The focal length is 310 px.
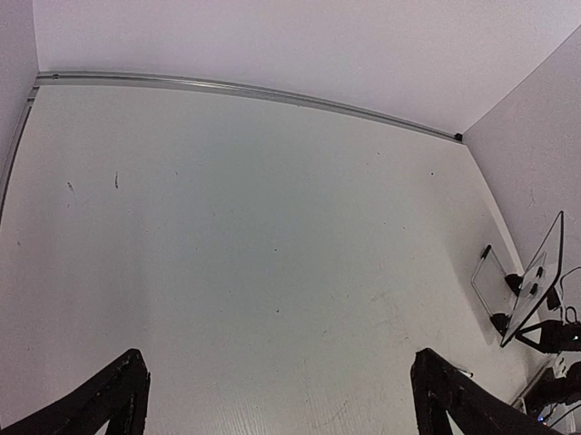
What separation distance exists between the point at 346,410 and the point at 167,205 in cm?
34.8

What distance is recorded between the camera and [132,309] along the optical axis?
0.30 meters

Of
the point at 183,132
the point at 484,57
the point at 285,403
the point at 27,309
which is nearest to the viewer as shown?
the point at 27,309

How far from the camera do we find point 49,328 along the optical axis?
9.66 inches

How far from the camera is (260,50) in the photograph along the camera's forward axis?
1.668ft

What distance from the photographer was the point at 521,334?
1.533 feet

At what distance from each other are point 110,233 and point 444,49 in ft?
2.41

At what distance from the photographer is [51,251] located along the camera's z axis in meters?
0.28

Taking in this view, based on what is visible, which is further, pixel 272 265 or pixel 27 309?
pixel 272 265

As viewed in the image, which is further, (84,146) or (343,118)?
(343,118)

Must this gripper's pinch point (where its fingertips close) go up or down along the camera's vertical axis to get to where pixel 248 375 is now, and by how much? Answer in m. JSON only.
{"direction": "down", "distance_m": 0.132}

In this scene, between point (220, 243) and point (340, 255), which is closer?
point (220, 243)

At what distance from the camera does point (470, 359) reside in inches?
17.83

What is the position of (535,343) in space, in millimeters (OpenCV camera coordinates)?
(509, 264, 439)

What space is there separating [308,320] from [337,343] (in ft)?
0.17

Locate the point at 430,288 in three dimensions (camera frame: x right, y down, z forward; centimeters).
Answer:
(26.0, 13.5, 49.1)

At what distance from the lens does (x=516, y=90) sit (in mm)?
718

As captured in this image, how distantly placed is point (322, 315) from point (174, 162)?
28.8cm

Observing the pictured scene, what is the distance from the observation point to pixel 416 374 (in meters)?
0.09

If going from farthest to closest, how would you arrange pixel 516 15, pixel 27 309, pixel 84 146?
pixel 516 15 > pixel 84 146 > pixel 27 309

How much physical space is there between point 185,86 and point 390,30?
0.41m

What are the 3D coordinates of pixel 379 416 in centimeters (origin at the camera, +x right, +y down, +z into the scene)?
(13.0, 27.6, 34.1)

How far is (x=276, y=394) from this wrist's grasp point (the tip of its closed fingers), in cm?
27.0

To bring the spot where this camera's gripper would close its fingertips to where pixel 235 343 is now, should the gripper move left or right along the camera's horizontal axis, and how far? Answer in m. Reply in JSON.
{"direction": "left", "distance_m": 0.054}

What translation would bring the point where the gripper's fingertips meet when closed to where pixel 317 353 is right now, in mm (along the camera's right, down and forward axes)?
(43, 125, 264)

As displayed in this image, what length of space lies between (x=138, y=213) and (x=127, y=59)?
0.980 feet

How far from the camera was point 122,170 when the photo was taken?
0.37 m
